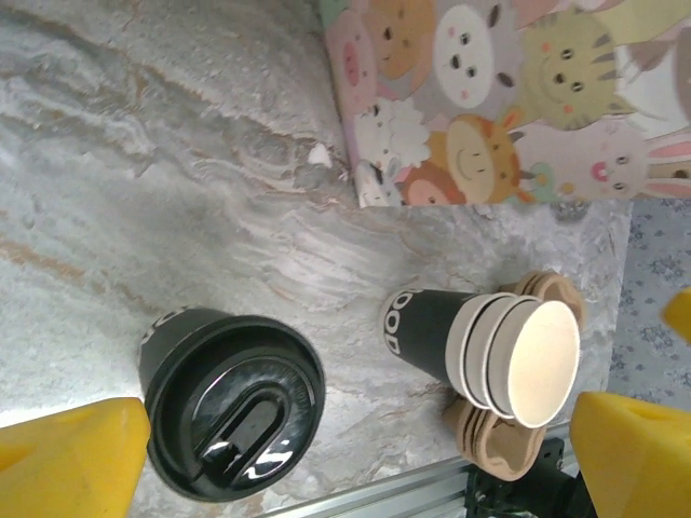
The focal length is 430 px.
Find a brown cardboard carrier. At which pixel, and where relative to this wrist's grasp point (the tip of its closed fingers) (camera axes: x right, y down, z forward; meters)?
(507, 448), offset (0.162, 0.161, 0.343)

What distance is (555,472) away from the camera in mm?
504

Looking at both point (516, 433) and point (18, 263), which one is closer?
point (18, 263)

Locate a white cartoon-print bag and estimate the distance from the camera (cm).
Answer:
[486, 97], 22.3 cm

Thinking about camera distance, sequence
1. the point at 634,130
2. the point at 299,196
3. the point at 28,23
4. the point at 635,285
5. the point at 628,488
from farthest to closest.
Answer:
1. the point at 635,285
2. the point at 299,196
3. the point at 28,23
4. the point at 634,130
5. the point at 628,488

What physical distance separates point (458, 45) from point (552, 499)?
49.5cm

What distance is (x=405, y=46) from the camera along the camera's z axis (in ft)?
0.826

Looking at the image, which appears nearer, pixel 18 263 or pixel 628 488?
pixel 628 488

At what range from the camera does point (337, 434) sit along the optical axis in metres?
0.374

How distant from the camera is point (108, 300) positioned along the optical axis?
26.1cm

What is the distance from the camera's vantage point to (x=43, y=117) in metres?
0.233

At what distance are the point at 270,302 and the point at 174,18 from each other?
0.660 ft

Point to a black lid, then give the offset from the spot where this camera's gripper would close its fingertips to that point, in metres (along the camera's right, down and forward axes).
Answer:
[232, 405], offset (-0.053, 0.029, 0.091)

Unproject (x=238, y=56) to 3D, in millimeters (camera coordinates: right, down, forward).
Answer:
(-78, -141, 292)

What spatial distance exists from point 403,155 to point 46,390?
264mm

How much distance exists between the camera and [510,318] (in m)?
0.279

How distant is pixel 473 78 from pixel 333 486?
34.6cm

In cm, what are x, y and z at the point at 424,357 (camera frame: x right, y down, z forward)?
(5.8, 7.6, 33.0)

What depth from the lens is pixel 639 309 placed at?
0.726 metres

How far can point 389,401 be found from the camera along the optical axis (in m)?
0.406
